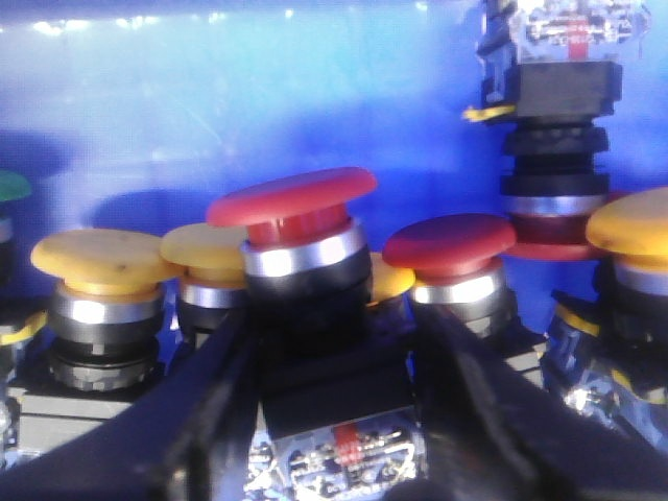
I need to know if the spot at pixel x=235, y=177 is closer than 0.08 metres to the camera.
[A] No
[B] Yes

[A]

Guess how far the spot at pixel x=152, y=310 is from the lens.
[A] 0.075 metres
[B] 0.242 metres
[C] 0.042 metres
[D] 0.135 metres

[D]

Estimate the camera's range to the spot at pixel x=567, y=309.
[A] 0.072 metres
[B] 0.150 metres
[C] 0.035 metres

[B]

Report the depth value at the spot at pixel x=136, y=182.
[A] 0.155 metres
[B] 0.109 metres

[A]

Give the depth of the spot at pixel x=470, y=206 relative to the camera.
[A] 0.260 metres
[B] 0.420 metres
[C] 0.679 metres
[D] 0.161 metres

[D]

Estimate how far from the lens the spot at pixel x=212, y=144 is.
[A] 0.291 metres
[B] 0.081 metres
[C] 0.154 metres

[C]

